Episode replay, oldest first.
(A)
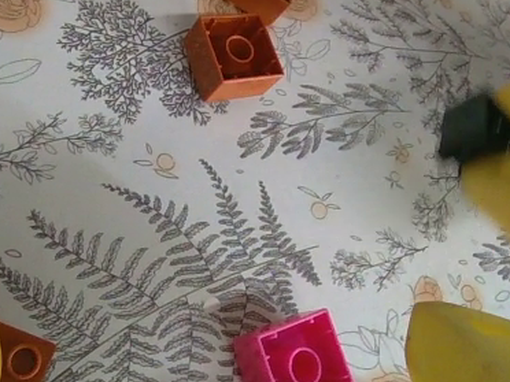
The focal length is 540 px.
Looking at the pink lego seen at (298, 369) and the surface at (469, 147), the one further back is the surface at (469, 147).
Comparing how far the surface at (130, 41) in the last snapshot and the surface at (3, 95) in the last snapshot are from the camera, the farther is the surface at (130, 41) in the last snapshot.
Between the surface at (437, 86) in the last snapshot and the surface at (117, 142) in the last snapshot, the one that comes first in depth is the surface at (117, 142) in the last snapshot.
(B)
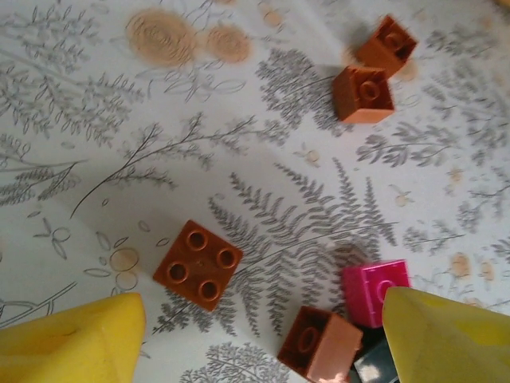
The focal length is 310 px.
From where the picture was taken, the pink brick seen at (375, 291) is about 17.0 centimeters away.
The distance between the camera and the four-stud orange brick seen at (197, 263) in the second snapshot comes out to 14.3 centimeters.
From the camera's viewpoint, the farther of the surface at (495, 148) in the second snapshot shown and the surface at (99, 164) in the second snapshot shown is the surface at (495, 148) in the second snapshot shown.
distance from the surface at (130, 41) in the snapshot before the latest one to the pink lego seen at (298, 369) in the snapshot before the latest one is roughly 14.5 centimeters
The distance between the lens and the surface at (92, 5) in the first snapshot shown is 21.8 centimeters.
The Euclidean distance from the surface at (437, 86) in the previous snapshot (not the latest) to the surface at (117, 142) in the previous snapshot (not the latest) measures 19.4 centimeters.
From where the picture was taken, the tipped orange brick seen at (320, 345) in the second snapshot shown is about 14.1 centimeters away.
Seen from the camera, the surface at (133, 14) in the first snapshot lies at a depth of 22.7 centimeters.
